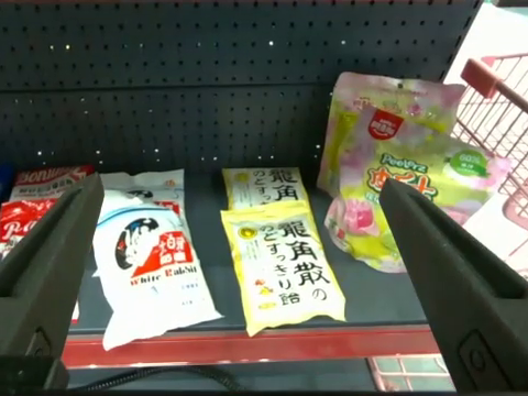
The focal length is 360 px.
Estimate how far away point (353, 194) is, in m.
0.469
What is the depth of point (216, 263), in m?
0.493
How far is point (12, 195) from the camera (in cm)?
55.1
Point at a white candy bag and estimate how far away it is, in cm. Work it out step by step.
Pixel: (153, 281)
Endpoints: (123, 193), (162, 333)
Size in pixels = sqrt((162 - 123)^2 + (333 - 193)^2) = 145 px
Real size ≈ 18.5 cm
Distance from the camera = focal length * real size / size in pixels = 360 * 18.5 / 145 = 45.9 cm
